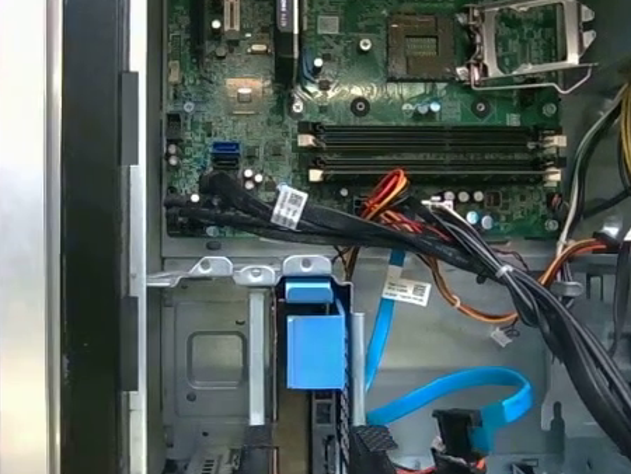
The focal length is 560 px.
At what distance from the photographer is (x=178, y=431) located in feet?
1.12

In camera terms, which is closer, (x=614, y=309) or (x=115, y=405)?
(x=115, y=405)

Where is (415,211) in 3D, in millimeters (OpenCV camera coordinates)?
(53, -14, 301)

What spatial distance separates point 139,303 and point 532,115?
275 mm

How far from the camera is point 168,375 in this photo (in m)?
0.34

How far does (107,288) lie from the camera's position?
0.579 ft

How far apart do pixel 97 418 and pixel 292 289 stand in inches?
3.03

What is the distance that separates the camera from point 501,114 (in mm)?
352

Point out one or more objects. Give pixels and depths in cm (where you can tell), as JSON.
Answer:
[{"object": "motherboard", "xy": [393, 34], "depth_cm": 34.7}, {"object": "blue cable", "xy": [450, 387]}, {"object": "disk", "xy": [317, 351], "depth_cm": 19.9}]

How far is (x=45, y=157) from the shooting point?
34.6 centimetres

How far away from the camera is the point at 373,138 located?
0.34 metres

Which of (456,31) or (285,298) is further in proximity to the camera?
(456,31)

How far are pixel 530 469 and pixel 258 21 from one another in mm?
326

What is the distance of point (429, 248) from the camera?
285mm

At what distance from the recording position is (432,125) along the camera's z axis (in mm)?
342

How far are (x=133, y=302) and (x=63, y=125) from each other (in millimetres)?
62

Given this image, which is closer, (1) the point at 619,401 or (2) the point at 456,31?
(1) the point at 619,401

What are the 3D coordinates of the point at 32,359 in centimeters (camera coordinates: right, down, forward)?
(-18.0, 7.8, 34.2)
